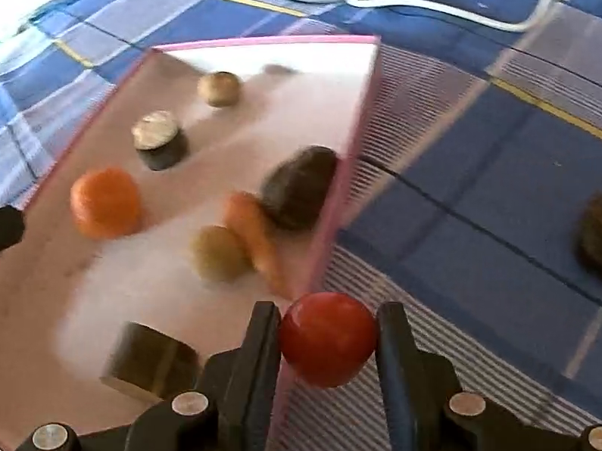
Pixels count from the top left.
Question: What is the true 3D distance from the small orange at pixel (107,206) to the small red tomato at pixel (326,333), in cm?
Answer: 17 cm

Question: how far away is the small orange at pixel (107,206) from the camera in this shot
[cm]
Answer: 23 cm

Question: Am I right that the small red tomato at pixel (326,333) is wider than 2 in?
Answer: no

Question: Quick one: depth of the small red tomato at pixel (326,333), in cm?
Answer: 10 cm

